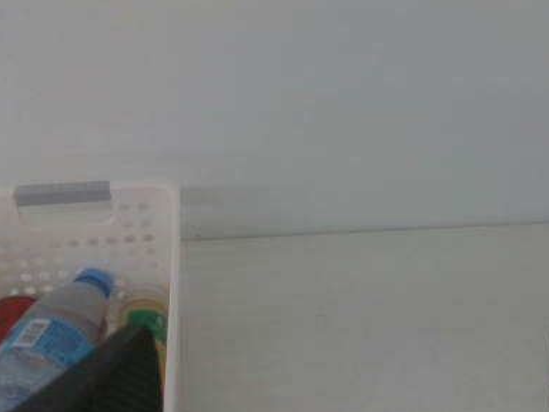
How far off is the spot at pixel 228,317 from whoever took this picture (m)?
The depth is 0.617 m.
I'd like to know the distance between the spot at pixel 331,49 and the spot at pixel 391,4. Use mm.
That's roughly 64 mm.
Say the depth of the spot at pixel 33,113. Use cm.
It's 60.4 cm away.
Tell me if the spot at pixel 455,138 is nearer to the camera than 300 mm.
No
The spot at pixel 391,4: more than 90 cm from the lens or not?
No
